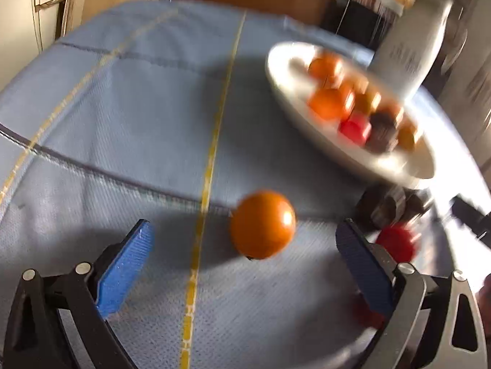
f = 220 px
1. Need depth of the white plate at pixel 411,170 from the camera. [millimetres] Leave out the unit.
215
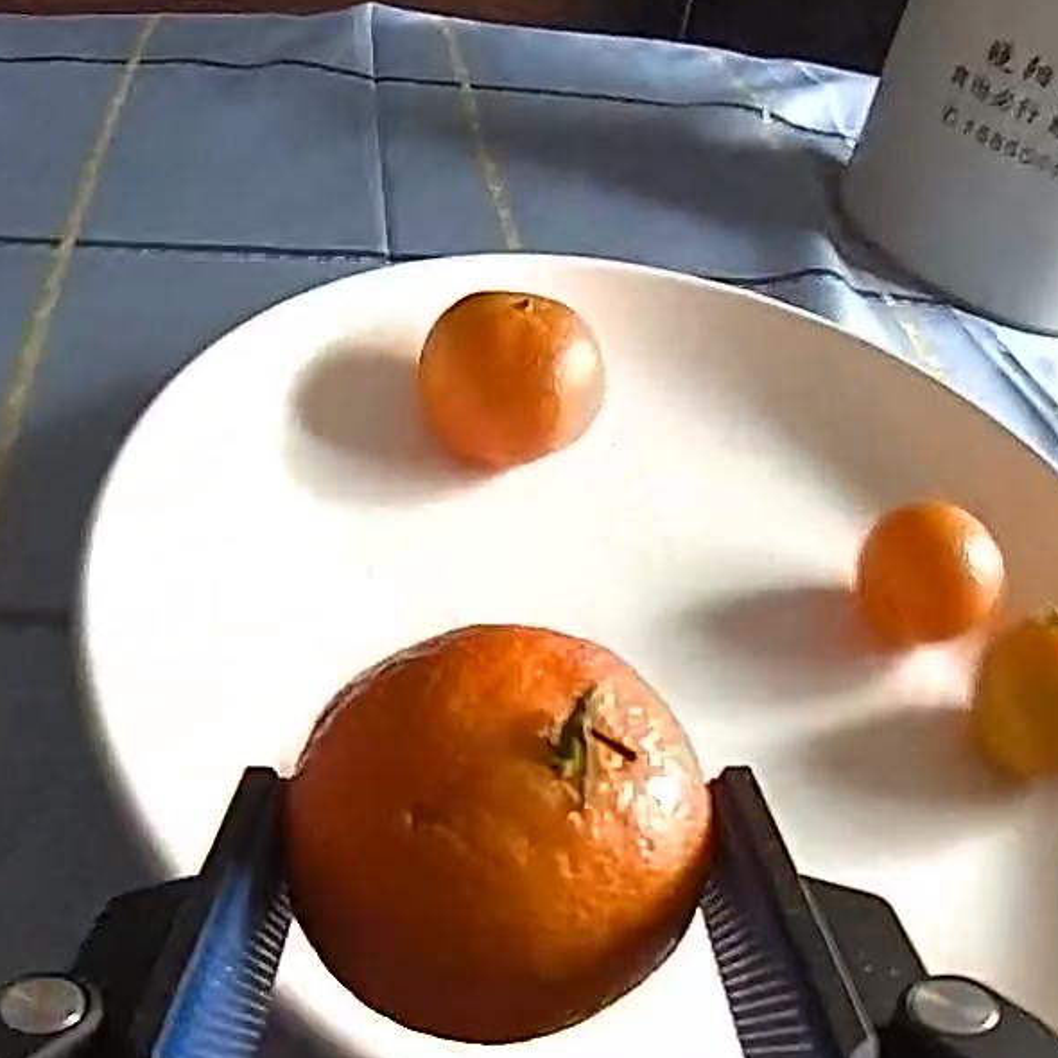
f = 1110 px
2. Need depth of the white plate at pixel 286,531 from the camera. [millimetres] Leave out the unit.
249
